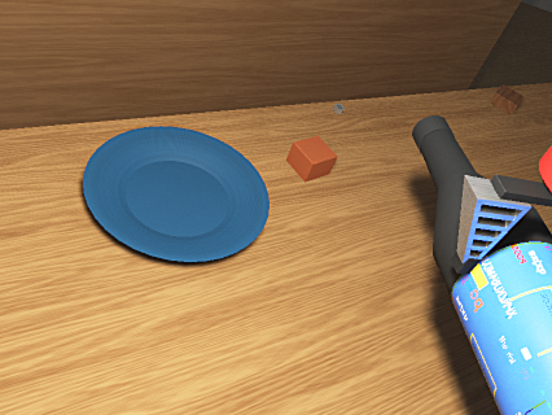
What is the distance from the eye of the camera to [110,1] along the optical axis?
0.937 m

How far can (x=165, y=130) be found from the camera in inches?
25.08

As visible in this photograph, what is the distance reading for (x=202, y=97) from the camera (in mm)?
1182

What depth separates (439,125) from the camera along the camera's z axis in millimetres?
476

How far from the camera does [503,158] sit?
2.704ft

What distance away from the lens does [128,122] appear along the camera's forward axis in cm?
65.3

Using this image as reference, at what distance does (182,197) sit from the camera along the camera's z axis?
59.7 centimetres

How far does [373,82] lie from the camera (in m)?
1.394
